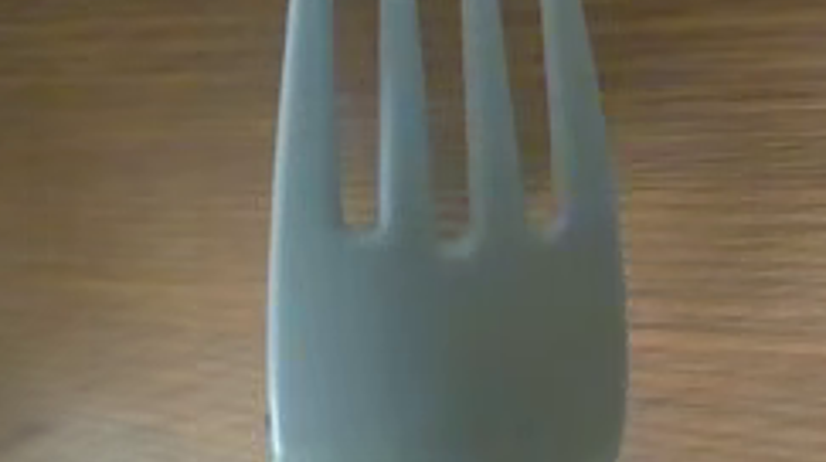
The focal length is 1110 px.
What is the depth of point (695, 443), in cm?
13.0
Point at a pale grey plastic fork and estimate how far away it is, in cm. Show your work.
Position in the image: (450, 344)
Opposite edges: (270, 368), (623, 368)
Size in pixels = 623 − 270 = 353 px
True size ≈ 2.8 cm
Distance = focal length × true size / size in pixels = 1110 × 2.8 / 353 = 8.8 cm
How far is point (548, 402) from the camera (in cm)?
8.7
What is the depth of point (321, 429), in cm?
8.6
